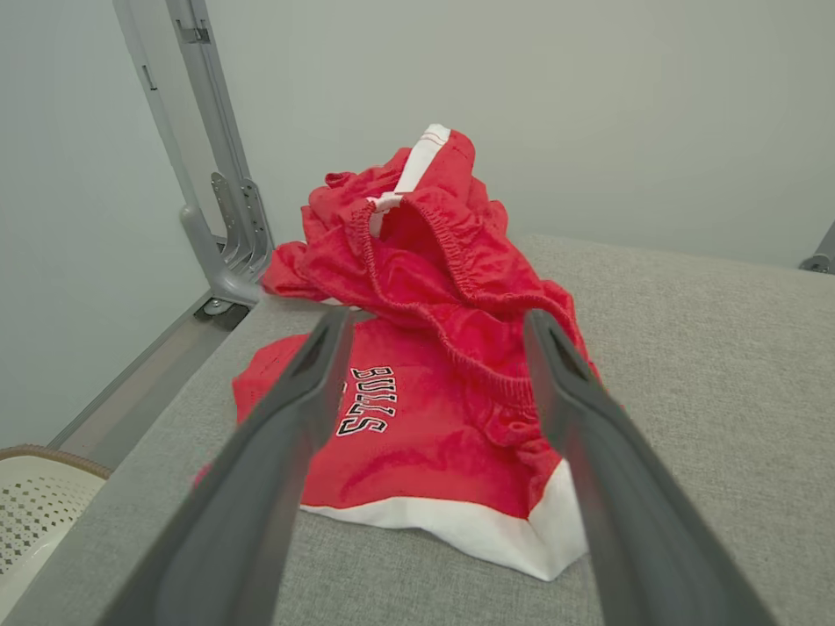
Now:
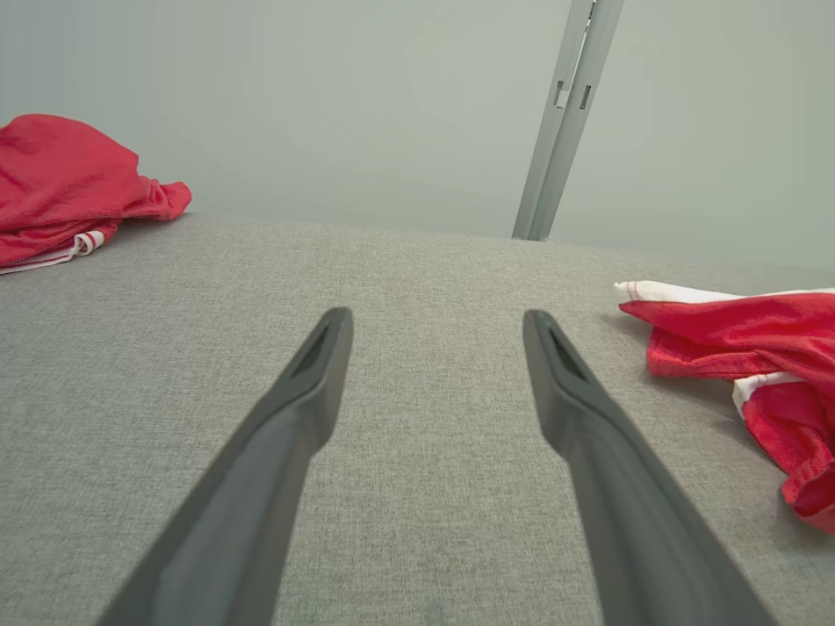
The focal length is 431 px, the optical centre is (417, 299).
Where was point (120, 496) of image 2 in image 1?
[592, 604]
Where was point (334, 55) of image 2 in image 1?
[638, 42]
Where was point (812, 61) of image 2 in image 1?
out of view
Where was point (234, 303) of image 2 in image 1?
[611, 367]
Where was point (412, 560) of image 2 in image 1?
out of view
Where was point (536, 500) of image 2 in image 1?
out of view
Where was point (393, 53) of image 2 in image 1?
[712, 36]
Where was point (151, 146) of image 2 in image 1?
hidden
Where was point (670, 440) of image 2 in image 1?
out of view
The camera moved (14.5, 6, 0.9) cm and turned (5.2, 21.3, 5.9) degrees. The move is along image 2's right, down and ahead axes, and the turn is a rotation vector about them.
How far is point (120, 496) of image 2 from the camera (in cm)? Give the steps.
In image 1: (592, 604)
Lens distortion: too large to triangulate
Depth ≈ 17.7 cm
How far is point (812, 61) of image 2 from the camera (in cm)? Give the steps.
In image 1: out of view, so can't triangulate
Depth ≈ 64.6 cm
